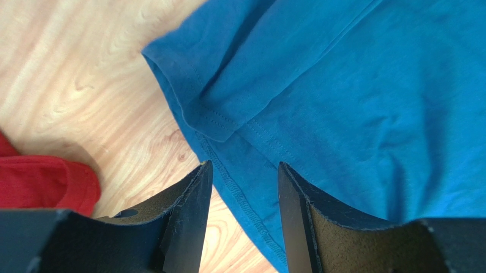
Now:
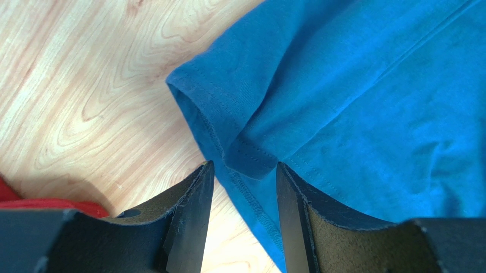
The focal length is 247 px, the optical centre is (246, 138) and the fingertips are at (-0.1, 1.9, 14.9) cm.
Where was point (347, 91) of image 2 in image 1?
[294, 63]
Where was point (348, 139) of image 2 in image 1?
[300, 108]
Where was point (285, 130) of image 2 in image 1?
[240, 96]
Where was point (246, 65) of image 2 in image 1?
[207, 39]
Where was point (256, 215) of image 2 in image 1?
[224, 180]
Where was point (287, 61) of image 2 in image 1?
[242, 37]
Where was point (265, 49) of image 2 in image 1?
[222, 26]
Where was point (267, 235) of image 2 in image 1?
[234, 201]
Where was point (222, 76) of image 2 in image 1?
[186, 48]
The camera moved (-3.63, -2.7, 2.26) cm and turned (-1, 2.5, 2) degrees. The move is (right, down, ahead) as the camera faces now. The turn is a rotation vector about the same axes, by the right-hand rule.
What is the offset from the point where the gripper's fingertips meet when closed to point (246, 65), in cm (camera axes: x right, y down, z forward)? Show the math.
In image 1: (207, 39)
Lens distortion: small
Without the rotation = (207, 39) rotated by (1, -2.5, -2) degrees = (192, 35)
Shift in x = 192 - 246 = -54 px
Pixels from centre = 192 - 246 = -54 px
Depth = (focal length × move right - pixels from centre × move ahead) / shift = (247 × (-3.63) - (-54) × 2.26) / (-54) = (-896.61 - (-122.04)) / (-54) = -774.57 / (-54) = 14.3 cm
Right of the camera = (x - centre x) × depth / focal length = (246 - 246) × 14.3 / 247 = 0.0 cm
Down from the camera = (y - centre y) × depth / focal length = (65 - 138) × 14.3 / 247 = -4.2 cm
Offset = (right, down, depth) - fingertips = (0.0, -4.2, 14.3) - (-0.1, 1.9, 14.9) = (0.1, -6.1, -0.6) cm
Between the fingers? no
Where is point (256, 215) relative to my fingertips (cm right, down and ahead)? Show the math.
In image 1: (224, 180)
Lens distortion: small
Without the rotation = (224, 180) rotated by (1, -2.5, -2) degrees = (215, 177)
Shift in x = 215 - 256 = -41 px
Pixels from centre = 215 - 246 = -31 px
Depth = (focal length × move right - pixels from centre × move ahead) / shift = (247 × (-3.63) - (-31) × 2.26) / (-41) = (-896.61 - (-70.06)) / (-41) = -826.55 / (-41) = 20.2 cm
Right of the camera = (x - centre x) × depth / focal length = (256 - 246) × 20.2 / 247 = 0.8 cm
Down from the camera = (y - centre y) × depth / focal length = (215 - 138) × 20.2 / 247 = 6.3 cm
Offset = (right, down, depth) - fingertips = (0.8, 6.3, 20.2) - (-0.1, 1.9, 14.9) = (0.9, 4.4, 5.3) cm
Between the fingers? no
